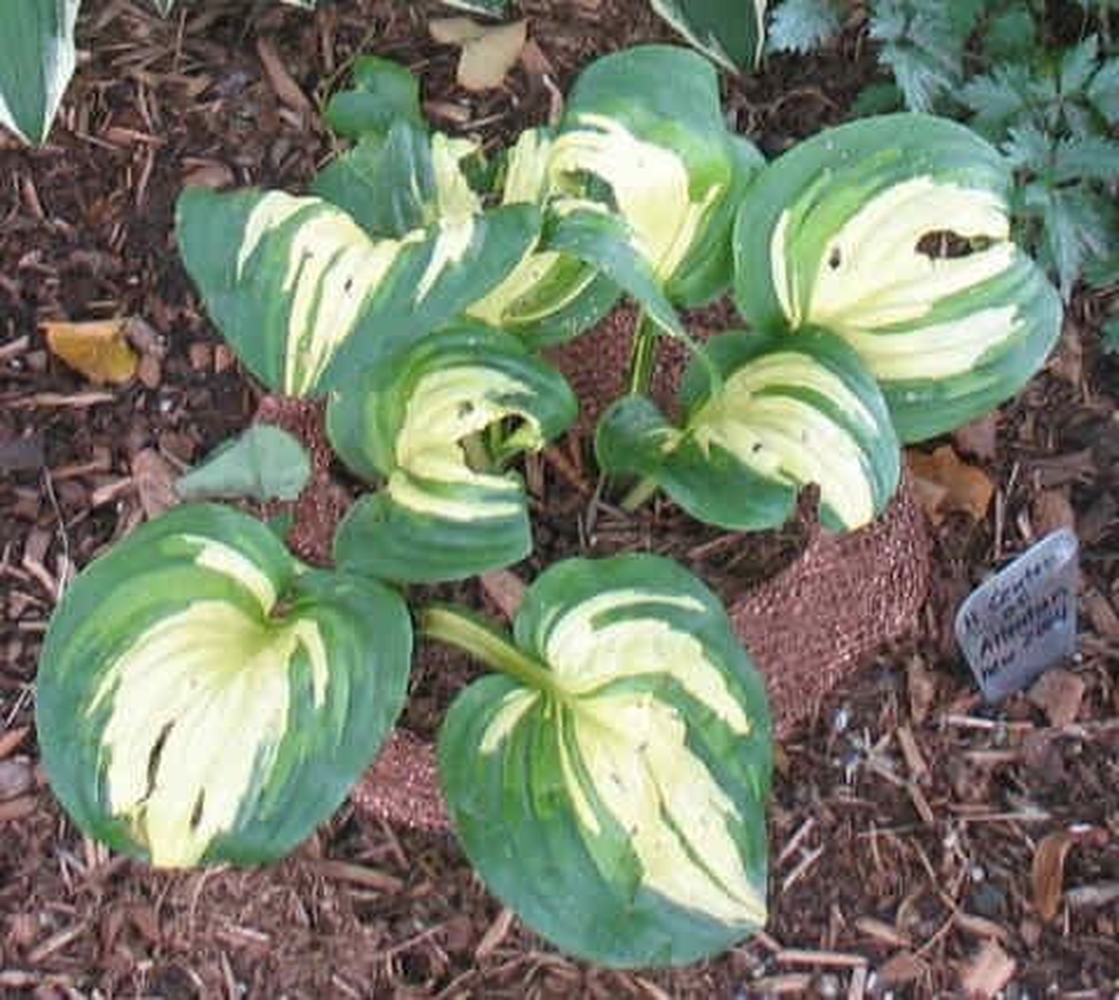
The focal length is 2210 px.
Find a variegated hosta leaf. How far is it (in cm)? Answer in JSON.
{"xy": [614, 765], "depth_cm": 64.0}
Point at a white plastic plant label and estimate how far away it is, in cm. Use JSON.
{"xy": [1022, 616], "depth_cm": 76.0}
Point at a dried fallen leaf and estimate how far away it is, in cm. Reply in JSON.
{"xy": [481, 50], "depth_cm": 90.5}
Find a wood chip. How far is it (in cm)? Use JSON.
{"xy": [66, 399], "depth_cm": 85.5}
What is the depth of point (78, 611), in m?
0.639
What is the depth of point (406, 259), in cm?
61.9
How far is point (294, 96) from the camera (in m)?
0.903
